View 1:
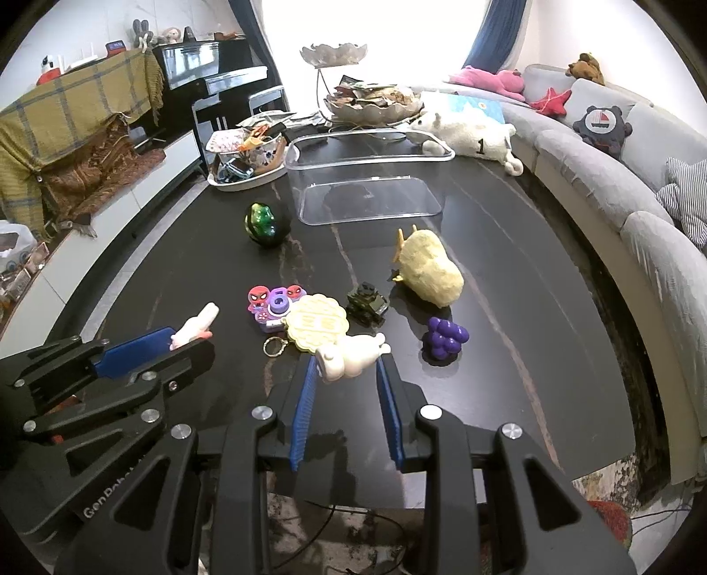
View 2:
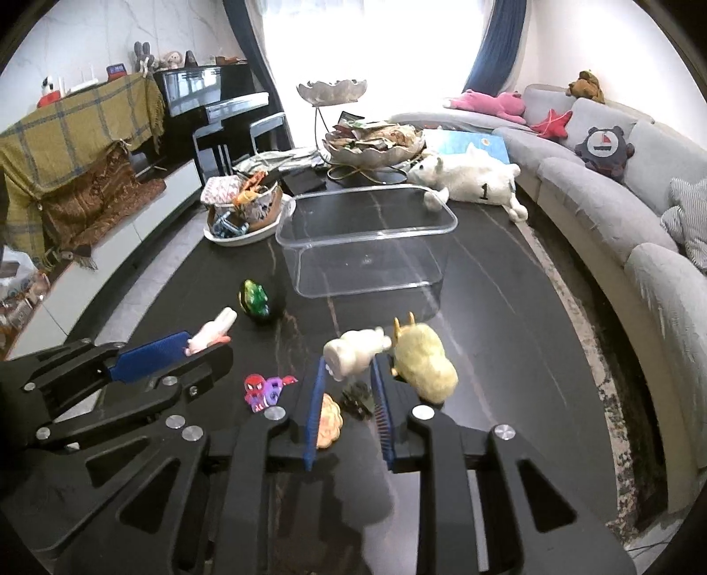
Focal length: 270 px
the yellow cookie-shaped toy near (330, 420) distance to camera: 23 cm.
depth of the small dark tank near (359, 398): 24 cm.
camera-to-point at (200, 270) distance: 46 cm.
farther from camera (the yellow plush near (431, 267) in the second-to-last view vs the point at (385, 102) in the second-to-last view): The point at (385, 102) in the second-to-last view.
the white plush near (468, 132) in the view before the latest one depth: 51 cm.
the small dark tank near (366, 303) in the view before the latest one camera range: 25 cm.
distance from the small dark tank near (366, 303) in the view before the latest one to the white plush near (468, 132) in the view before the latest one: 53 cm.
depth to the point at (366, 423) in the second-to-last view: 20 cm.
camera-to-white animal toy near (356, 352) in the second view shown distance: 12 cm.
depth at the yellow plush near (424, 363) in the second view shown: 23 cm.
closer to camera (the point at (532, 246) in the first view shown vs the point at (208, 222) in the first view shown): The point at (532, 246) in the first view shown.
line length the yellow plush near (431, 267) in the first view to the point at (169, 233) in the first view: 45 cm.
